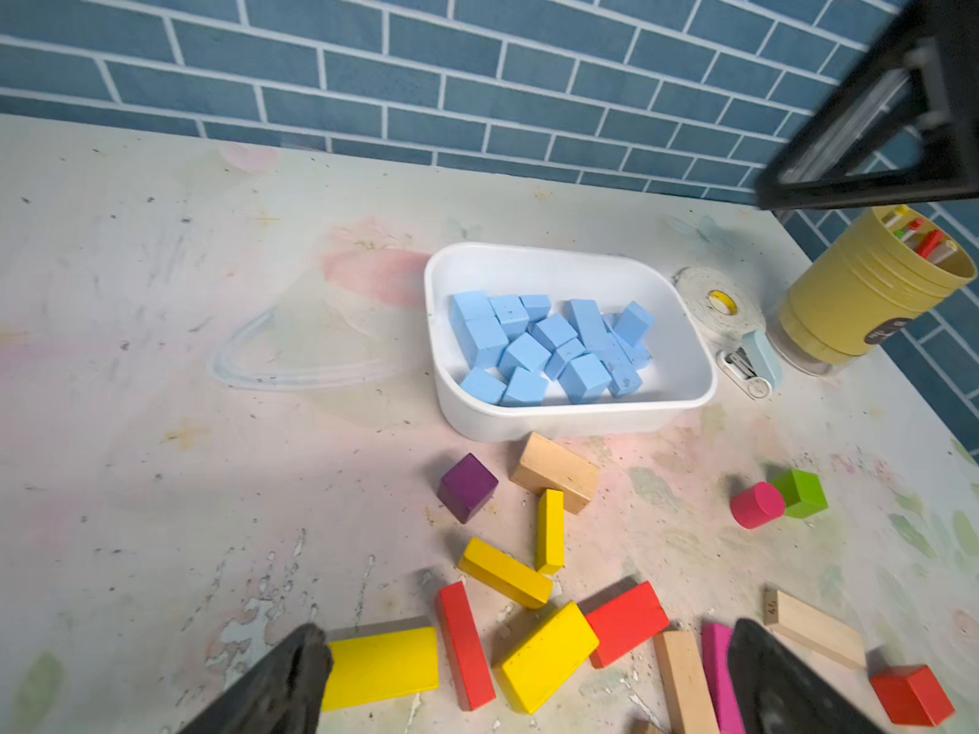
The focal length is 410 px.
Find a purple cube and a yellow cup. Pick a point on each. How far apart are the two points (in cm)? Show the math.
Purple cube: at (468, 486), depth ≈ 27.7 cm
Yellow cup: at (866, 292), depth ≈ 41.5 cm
Offset in the image plane ≈ 41.3 cm
Depth offset = 41.5 - 27.7 = 13.8 cm
Distance = √(offset in the image plane² + depth offset²) = √(41.3² + 13.8²) = 43.5 cm
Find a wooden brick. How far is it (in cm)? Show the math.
Location: (556, 471)
Edge pixels: (520, 454), (595, 494)
Size in the image = √((595 - 520)² + (494 - 454)²) = 85 px
True size ≈ 6.2 cm
Depth = focal length · true size / size in the image = 410 · 6.2 / 85 = 29.9 cm
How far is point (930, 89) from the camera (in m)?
0.134
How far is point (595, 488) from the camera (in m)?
0.304
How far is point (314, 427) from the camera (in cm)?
29.7
